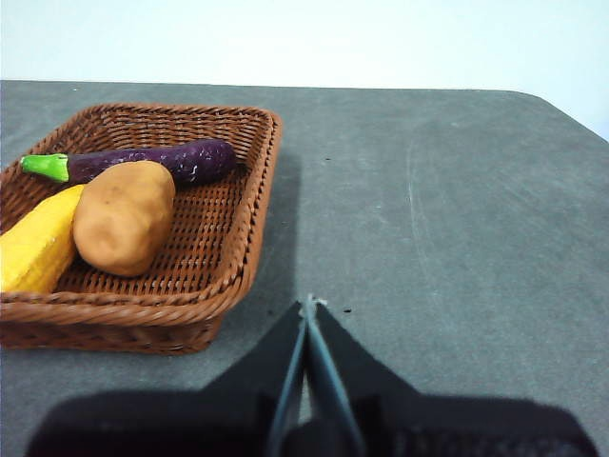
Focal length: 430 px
In this picture, how far from the camera is the purple eggplant at [202, 161]?
(1) 242 mm
(2) 375 mm
-> (2)
From this vantage point, how far off is the orange-brown potato at [124, 217]?
(1) 268 mm
(2) 475 mm
-> (1)
I want to know how far the yellow corn cob at [37, 253] is from the camera.
(1) 252 mm
(2) 136 mm
-> (1)
Nearer to camera: the spot at pixel [214, 371], or the spot at pixel [177, 30]?
(1) the spot at pixel [177, 30]
(2) the spot at pixel [214, 371]
-> (2)
Camera-wise, the spot at pixel [398, 195] or the spot at pixel [276, 87], which is closer?
(1) the spot at pixel [398, 195]
(2) the spot at pixel [276, 87]
-> (1)
How much deeper does the spot at pixel [568, 103] sit in the image than the spot at pixel [355, 184]?
(1) 171 mm
(2) 553 mm
(3) 994 mm
(4) 308 mm
-> (4)
What is the true 3D distance from the purple eggplant at [202, 161] to the yellow corn cob at [37, 253]?
(1) 157 mm
(2) 277 mm
-> (1)
Say the depth of the spot at pixel [312, 234].
(1) 369 mm
(2) 696 mm
-> (1)
